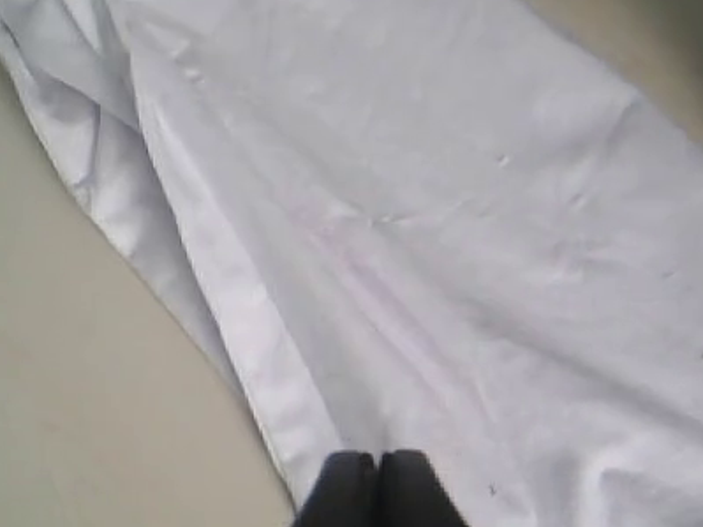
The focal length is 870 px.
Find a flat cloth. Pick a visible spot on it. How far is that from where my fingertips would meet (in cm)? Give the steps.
Where the fingertips would meet: at (380, 515), depth: about 12.0 cm
Flat cloth: at (515, 238), depth: about 33.4 cm
Ahead = object depth - fingertip depth = 33.4 - 12.0 = 21.4 cm
Right of the fingertips: about 5.5 cm
Down from the fingertips: about -4.6 cm
Distance = sqrt(ahead^2 + right^2 + down^2) = sqrt(21.4^2 + 5.5^2 + (-4.6)^2) = 22.6 cm
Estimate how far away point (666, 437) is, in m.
0.313
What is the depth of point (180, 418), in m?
0.335
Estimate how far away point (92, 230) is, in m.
0.356
